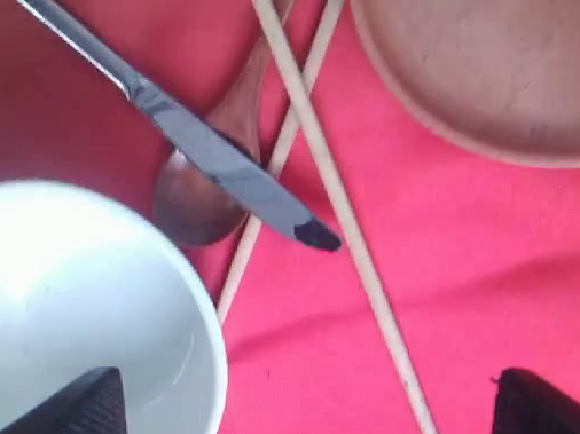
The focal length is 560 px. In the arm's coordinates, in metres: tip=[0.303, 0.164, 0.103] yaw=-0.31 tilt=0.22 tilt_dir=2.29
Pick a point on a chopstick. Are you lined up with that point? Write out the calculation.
Chopstick: at (358, 250)
Spot straight below the gripper: (354, 264)
Error right in the picture ≈ 0.001 m
Error up in the picture ≈ 0.006 m
Picture right, in the arm's axes = (cos(yaw), sin(yaw)) = (cos(-0.31), sin(-0.31)) = (0.952, -0.305)
Picture up, in the arm's axes = (-sin(yaw), cos(yaw)) = (0.305, 0.952)
Move = error right · picture right + error up · picture up = 0.001 · (0.952, -0.305) + 0.006 · (0.305, 0.952) = (0.003, 0.005) m
Target = tip + move = (0.303, 0.164) + (0.003, 0.005) = (0.306, 0.169) m
Distance to move = √(0.003² + 0.005²) = 0.006 m
Lined up (within 0.02 m)? 0.006 < 0.02, so yes
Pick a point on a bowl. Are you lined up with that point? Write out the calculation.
Bowl: at (46, 321)
Spot straight below the gripper: (354, 264)
Error right in the picture ≈ -0.129 m
Error up in the picture ≈ -0.031 m
Picture right, in the arm's axes = (cos(yaw), sin(yaw)) = (cos(-0.31), sin(-0.31)) = (0.952, -0.305)
Picture up, in the arm's axes = (-sin(yaw), cos(yaw)) = (0.305, 0.952)
Move = error right · picture right + error up · picture up = -0.129 · (0.952, -0.305) + (-0.031) · (0.305, 0.952) = (-0.132, 0.010) m
Target = tip + move = (0.303, 0.164) + (-0.132, 0.010) = (0.171, 0.174) m
Distance to move = √((-0.132)² + 0.010²) = 0.132 m
Lined up (within 0.02 m)? 0.132 ≥ 0.02, so no
